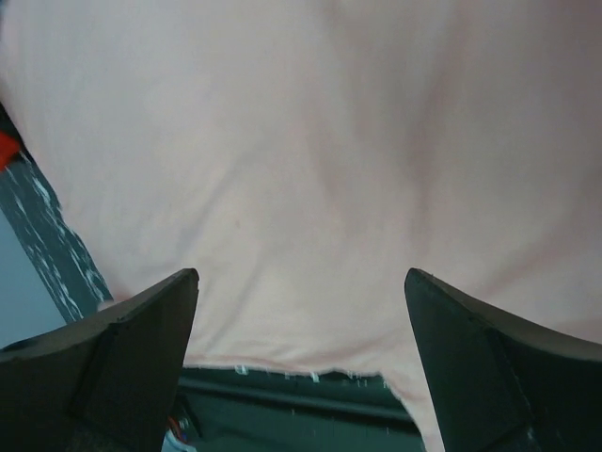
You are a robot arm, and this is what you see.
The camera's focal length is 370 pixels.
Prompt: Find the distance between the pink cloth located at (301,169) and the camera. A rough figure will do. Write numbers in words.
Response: twenty-five centimetres

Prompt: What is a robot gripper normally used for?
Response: Grasping and holding objects

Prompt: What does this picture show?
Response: A close, blurry view of a pale pinkish cloth spread over a dark green surface, with two black gripper fingers at the bottom.

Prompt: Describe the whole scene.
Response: A pale pinkish cloth with soft creases fills most of the view. Dark green areas show around its edges on the left and at the bottom, with a small patch of red at the left edge. Two black gripper fingers reach in from the bottom corners.

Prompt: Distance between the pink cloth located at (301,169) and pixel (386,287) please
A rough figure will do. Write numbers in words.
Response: ten centimetres

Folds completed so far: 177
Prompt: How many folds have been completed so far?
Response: 177 folds

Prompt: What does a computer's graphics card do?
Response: It produces the images that are shown on the screen.

